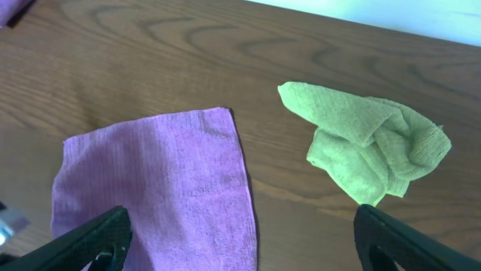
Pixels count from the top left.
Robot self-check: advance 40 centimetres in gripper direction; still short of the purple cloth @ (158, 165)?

No

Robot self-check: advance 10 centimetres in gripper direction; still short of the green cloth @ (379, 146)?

Yes

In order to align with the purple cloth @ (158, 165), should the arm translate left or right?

Left

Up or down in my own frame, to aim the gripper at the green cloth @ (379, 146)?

Down

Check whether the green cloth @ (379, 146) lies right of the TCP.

Yes

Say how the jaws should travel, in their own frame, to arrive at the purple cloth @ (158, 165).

Left 13.2 centimetres / down 13.9 centimetres / forward 26.7 centimetres

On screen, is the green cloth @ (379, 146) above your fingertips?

Yes

